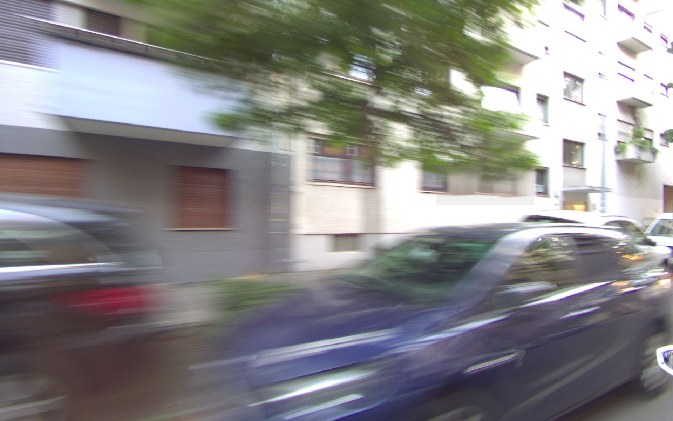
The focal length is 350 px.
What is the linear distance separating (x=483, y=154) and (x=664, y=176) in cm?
2210

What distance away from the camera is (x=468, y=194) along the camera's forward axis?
11.6m

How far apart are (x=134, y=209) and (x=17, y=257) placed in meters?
4.92

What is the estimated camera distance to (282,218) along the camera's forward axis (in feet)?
27.1

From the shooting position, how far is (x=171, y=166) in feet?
23.3

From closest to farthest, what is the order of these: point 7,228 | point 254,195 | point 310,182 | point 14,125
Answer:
point 7,228
point 14,125
point 254,195
point 310,182

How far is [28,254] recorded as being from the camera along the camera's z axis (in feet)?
7.48

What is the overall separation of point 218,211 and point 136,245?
15.8 ft

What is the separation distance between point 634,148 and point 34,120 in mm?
22138

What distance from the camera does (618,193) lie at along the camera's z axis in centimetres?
1727

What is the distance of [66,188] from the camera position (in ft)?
20.3

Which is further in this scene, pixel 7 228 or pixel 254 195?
pixel 254 195

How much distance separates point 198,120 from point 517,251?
18.4ft

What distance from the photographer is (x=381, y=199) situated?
9774 mm

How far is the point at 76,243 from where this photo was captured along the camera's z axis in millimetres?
2342

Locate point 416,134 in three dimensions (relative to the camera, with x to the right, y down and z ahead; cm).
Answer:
(133, -129, 591)

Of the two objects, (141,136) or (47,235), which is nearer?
(47,235)

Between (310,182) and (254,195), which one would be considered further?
(310,182)

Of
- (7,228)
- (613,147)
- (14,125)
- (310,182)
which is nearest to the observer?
(7,228)

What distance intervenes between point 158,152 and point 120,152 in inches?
25.9

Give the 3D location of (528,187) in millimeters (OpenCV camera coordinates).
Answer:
(7369, -933, 13398)

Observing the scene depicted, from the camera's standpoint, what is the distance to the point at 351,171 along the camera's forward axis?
9.52m

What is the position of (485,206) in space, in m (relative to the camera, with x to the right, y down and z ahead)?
(5.12, -0.23, 12.06)
